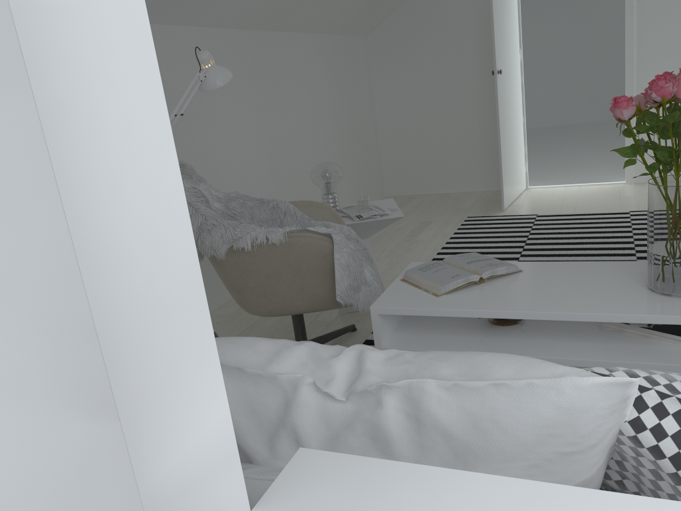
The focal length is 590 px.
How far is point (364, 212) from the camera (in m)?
3.146
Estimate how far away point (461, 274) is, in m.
1.979
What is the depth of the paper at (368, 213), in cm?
315.9
